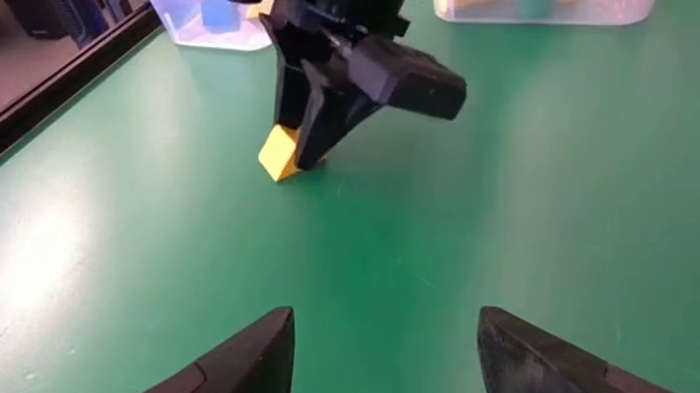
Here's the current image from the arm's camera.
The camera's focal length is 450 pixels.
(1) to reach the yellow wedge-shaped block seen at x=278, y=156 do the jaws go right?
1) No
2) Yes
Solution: 1)
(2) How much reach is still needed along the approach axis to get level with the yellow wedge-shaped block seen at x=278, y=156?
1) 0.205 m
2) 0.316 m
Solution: 1)
